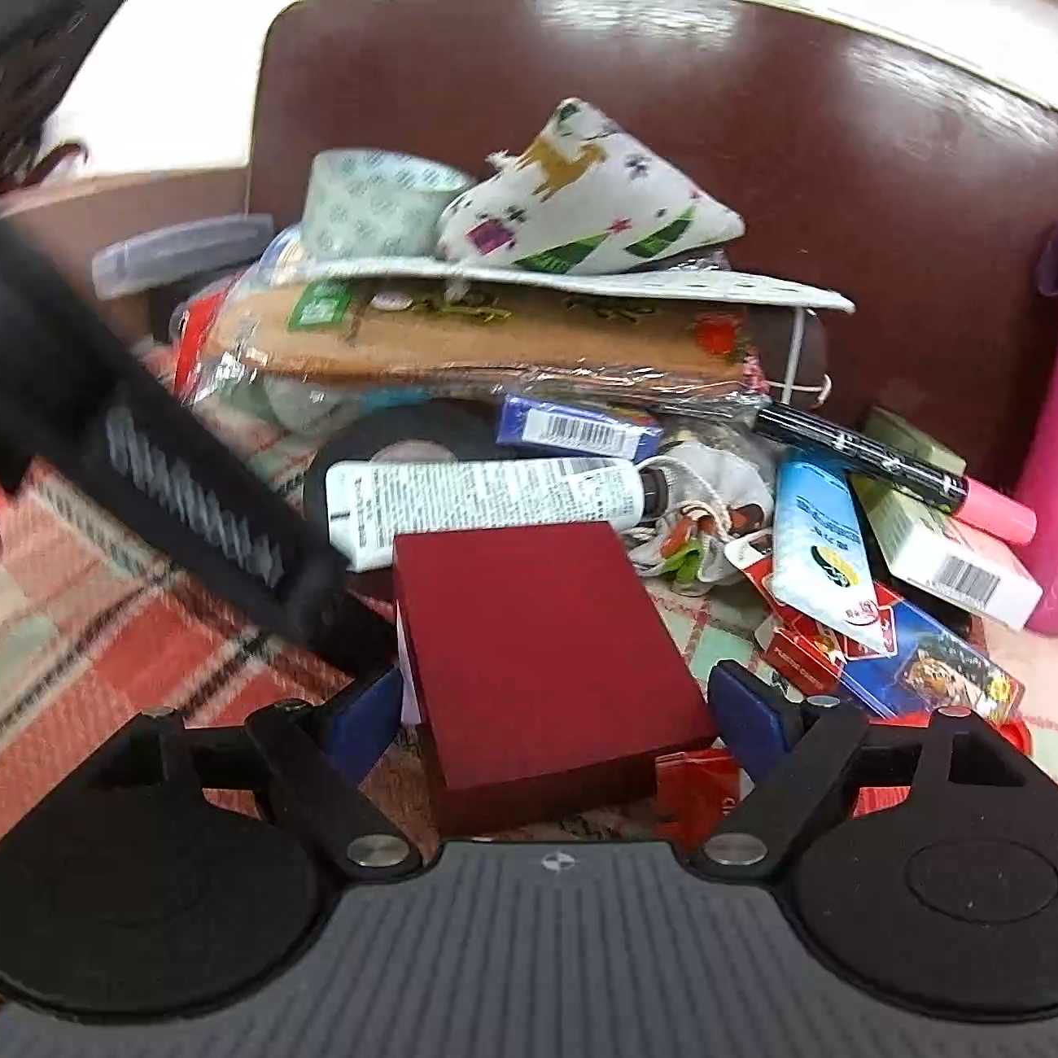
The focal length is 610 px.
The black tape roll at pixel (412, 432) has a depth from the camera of 221 millimeters.
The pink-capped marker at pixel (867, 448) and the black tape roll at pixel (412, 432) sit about 178 millimeters from each other.
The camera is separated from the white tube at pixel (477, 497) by 190 millimeters.
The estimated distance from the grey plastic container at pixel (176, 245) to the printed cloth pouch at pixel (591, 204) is 276 millimeters.
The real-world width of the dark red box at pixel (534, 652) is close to 57 millimeters.
